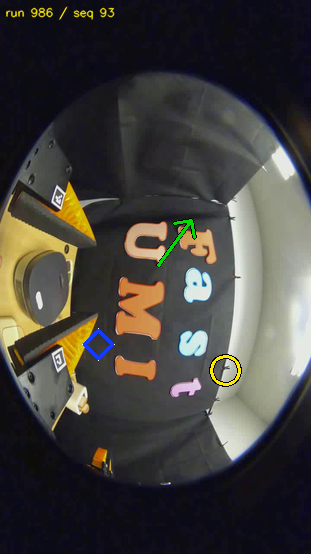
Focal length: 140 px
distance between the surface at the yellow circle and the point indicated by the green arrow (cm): 135.0
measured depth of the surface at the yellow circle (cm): 88.0
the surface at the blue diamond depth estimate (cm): 78.2
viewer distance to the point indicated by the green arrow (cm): 95.1
